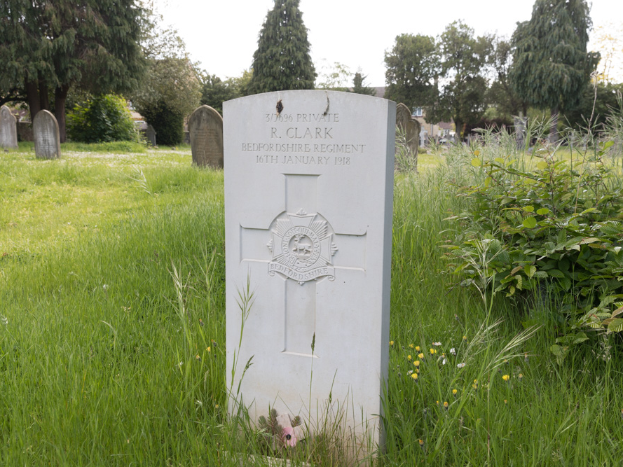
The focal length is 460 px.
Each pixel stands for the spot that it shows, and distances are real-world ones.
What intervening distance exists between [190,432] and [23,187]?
308 inches

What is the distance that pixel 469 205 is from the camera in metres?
3.94

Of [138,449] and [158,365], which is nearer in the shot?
[138,449]

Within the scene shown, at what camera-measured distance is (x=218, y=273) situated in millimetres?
3587

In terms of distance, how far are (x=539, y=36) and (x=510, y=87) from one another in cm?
372

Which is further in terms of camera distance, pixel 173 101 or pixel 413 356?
pixel 173 101

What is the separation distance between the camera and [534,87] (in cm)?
3186

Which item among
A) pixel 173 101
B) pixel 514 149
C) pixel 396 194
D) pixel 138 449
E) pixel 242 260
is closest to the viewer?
pixel 138 449

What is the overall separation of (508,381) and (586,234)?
3.03ft

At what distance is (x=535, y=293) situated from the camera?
2361mm

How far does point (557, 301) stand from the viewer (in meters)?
2.50

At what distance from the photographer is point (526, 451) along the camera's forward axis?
65.3 inches

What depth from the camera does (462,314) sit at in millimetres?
2812

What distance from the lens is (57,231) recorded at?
563 centimetres

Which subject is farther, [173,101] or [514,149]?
[173,101]

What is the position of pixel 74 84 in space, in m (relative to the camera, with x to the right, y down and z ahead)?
(-9.86, -6.22, 19.54)

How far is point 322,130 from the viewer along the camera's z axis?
1805 mm

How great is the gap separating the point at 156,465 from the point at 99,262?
2.51m

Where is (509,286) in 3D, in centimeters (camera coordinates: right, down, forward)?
(108, 29, 251)

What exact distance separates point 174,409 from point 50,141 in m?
12.4

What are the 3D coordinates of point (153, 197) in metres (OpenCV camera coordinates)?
(-2.21, -0.50, 6.52)

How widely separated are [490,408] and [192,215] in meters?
3.66

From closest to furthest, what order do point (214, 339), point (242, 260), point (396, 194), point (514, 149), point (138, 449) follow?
point (138, 449), point (242, 260), point (214, 339), point (514, 149), point (396, 194)
